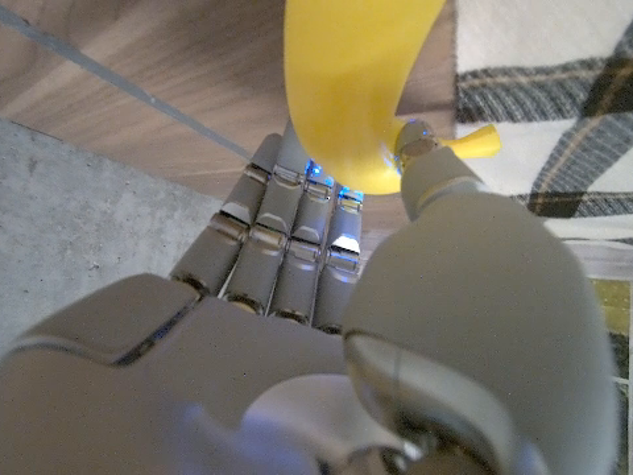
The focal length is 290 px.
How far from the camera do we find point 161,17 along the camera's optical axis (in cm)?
14.2

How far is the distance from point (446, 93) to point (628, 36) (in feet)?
0.217

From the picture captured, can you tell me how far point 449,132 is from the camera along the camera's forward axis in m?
0.194

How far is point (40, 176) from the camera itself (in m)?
0.342

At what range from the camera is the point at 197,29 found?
0.146 m

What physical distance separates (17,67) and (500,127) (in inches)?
12.55

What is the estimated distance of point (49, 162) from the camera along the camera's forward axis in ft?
1.142

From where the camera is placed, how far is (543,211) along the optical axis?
30.7cm

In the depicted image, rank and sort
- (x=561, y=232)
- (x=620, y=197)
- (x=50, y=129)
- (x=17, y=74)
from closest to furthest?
(x=17, y=74) → (x=620, y=197) → (x=50, y=129) → (x=561, y=232)

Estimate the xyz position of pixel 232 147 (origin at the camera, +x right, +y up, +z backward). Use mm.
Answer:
(-81, 80, -286)

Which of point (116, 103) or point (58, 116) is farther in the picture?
point (58, 116)

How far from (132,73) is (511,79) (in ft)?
0.710

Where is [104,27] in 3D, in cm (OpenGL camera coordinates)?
(-10.9, 10.0, -15.4)

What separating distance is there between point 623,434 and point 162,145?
2.161ft

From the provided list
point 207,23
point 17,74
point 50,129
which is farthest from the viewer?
point 50,129

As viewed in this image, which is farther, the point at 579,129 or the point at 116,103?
the point at 116,103

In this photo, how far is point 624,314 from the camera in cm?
40.4

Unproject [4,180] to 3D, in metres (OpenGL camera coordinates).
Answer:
(-0.338, 0.057, -0.318)

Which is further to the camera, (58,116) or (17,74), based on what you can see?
(58,116)

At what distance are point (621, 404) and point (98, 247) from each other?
0.734 meters

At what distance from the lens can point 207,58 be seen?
0.167m

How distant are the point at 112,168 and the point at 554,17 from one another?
46.9cm

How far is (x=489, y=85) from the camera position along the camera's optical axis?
0.147m
